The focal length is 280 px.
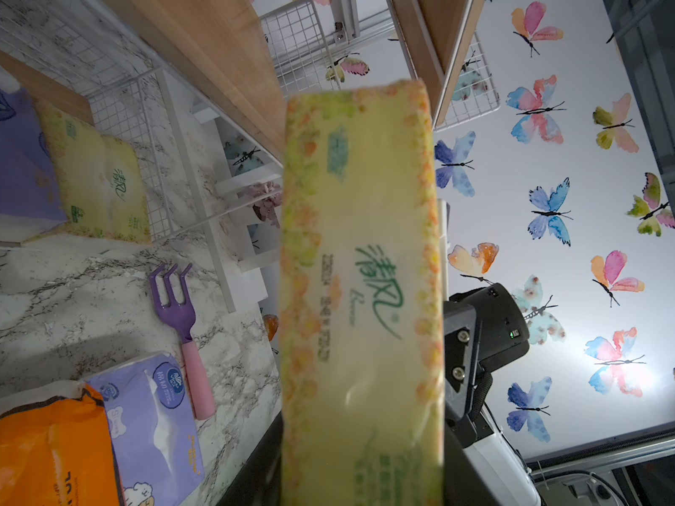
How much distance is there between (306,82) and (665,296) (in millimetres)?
959

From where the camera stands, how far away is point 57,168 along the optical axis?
0.27m

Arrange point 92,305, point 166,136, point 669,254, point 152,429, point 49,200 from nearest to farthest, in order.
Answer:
point 49,200
point 152,429
point 92,305
point 166,136
point 669,254

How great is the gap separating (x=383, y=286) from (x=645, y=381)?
2.977ft

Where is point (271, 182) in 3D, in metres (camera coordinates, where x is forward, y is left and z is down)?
(0.632, 0.141, -0.143)

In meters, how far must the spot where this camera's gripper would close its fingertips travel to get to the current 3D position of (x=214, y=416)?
0.45

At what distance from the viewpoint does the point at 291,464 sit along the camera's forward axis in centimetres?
6.7

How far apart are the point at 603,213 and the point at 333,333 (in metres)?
0.82

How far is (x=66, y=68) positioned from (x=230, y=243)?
325 mm

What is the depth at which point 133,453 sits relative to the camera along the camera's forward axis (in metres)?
0.26

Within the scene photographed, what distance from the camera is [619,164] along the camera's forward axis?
604mm

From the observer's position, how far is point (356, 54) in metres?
0.70

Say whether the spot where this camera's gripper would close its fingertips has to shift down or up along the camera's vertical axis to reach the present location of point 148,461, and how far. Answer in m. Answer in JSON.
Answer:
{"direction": "down", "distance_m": 0.125}

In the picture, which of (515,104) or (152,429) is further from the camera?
(515,104)

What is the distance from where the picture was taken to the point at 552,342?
2.062ft

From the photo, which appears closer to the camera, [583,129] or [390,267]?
[390,267]

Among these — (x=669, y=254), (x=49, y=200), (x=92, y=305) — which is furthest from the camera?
(x=669, y=254)

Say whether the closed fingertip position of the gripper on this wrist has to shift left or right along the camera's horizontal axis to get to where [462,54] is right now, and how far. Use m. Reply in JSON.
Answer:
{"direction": "right", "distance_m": 0.086}

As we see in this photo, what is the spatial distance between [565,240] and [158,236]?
2.664 feet

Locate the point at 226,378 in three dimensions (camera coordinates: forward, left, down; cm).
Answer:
(50.1, 19.0, 20.4)

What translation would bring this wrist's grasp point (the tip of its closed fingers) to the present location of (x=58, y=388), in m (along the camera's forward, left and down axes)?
(0.130, 0.213, 0.042)

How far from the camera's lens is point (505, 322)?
22.8 centimetres

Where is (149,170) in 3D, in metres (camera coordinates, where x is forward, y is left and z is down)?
(0.475, 0.296, -0.122)

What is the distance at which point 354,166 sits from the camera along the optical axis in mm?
77

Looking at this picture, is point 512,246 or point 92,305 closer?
point 92,305

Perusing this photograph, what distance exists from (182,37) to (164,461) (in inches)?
12.94

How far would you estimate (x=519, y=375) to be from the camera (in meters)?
0.64
